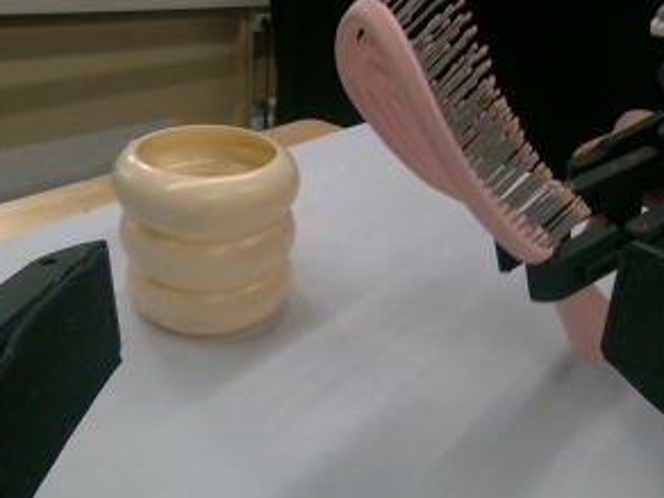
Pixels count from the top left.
point (374, 233) vs point (194, 471), which is further away
=> point (374, 233)
Estimate how far from the lens point (305, 14) is.
=> approximately 1.40 m
Estimate depth: point (237, 35).
=> approximately 1.76 m
